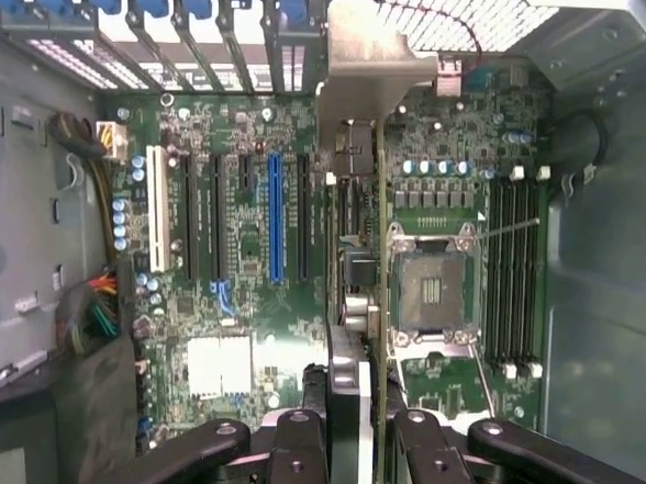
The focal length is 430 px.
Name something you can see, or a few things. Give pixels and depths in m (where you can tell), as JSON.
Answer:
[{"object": "gpu", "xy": [363, 272]}, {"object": "motherboard", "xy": [252, 310], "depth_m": 0.316}]

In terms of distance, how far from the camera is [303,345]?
32.0 cm

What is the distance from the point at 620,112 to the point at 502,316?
158mm

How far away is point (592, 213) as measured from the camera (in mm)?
279

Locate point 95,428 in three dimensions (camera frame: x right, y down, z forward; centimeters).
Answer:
(-12.6, 10.3, 23.6)

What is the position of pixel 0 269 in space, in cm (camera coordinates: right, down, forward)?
(-15.0, 1.3, 20.1)

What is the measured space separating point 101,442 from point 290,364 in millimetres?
130

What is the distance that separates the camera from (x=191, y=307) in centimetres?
31.3

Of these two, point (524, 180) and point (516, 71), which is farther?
point (524, 180)

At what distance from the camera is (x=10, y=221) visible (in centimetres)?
20.9

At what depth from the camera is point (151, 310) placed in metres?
0.311

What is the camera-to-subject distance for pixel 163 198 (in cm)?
30.0

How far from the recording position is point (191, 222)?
304 millimetres

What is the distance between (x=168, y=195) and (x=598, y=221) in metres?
0.288

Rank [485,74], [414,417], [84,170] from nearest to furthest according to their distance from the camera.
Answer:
[414,417], [84,170], [485,74]

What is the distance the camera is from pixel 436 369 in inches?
12.89

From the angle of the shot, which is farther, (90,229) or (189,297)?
(189,297)

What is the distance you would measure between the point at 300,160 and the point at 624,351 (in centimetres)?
23.5
